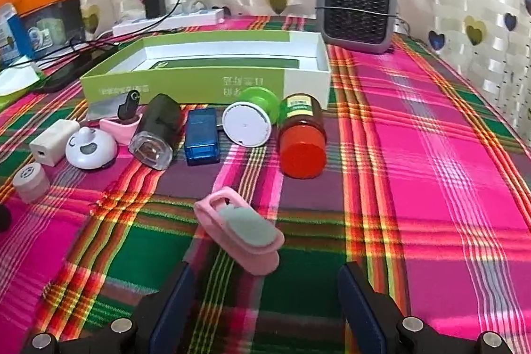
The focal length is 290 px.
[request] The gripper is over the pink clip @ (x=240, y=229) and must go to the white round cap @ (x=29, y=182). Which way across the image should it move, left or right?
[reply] Left.
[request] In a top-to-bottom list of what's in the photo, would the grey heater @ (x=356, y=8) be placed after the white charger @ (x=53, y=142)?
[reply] No.
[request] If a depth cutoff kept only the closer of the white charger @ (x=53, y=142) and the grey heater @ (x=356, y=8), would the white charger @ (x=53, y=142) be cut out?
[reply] No.
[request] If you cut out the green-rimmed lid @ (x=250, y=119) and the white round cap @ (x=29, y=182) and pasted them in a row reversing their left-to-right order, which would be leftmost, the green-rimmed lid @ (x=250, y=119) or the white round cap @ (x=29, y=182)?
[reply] The green-rimmed lid.
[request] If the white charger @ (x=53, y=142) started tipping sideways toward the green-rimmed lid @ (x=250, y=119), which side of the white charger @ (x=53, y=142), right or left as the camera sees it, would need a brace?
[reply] Right.
